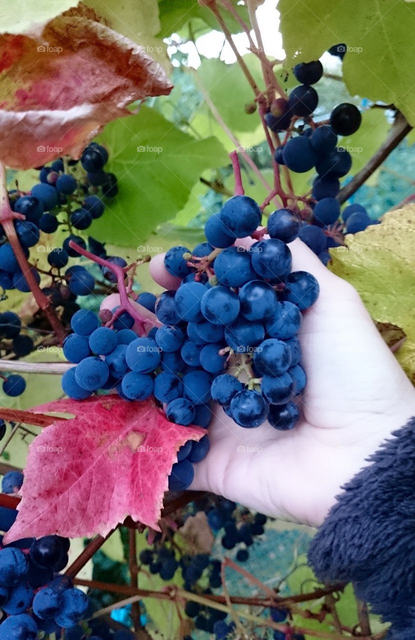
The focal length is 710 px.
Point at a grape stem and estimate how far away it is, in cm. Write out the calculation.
Pixel: (120, 287)
Edge pixels: (71, 240), (145, 334)
Apparent span = sqrt((145 - 71)**2 + (334 - 240)**2) = 120 px
Real span ~ 4.9 cm
Depth = focal length * real span / apparent span = 710 * 4.9 / 120 = 29.0 cm
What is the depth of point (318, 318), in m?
0.281
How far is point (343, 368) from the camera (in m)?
0.276
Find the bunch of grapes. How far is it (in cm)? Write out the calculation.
Pixel: (317, 157)
Edge pixels: (300, 64), (326, 262)
Apparent span = sqrt((326 - 300)**2 + (262 - 64)**2) = 200 px
Real span ~ 9.1 cm
Depth = focal length * real span / apparent span = 710 * 9.1 / 200 = 32.3 cm
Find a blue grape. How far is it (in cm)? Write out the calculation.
Pixel: (240, 216)
Edge pixels: (234, 237), (246, 196)
Apparent span = sqrt((246 - 234)**2 + (237 - 196)**2) = 43 px
Real span ~ 1.5 cm
Depth = focal length * real span / apparent span = 710 * 1.5 / 43 = 24.8 cm
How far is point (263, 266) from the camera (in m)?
0.257
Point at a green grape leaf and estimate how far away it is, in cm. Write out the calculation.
Pixel: (151, 175)
Edge pixels: (111, 241), (177, 128)
Apparent span = sqrt((177 - 111)**2 + (241 - 128)**2) = 131 px
Real span ~ 6.7 cm
Depth = focal length * real span / apparent span = 710 * 6.7 / 131 = 36.3 cm
